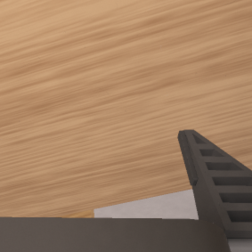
Of the surface at (x=59, y=164) and the surface at (x=180, y=95), the one nearer the lens is the surface at (x=180, y=95).
Seen from the camera, the surface at (x=108, y=199) lies at a depth of 73.4 cm.
The z-distance from the camera to the surface at (x=150, y=77) is 50.2 cm.
Between the surface at (x=181, y=6) and the surface at (x=119, y=85), the one lying at greater depth is the surface at (x=119, y=85).
The vector from the surface at (x=119, y=85) to the surface at (x=108, y=199) has a length of 31.3 cm.
The actual distance between the surface at (x=150, y=77) and the surface at (x=180, y=95) is close to 6.1 cm.
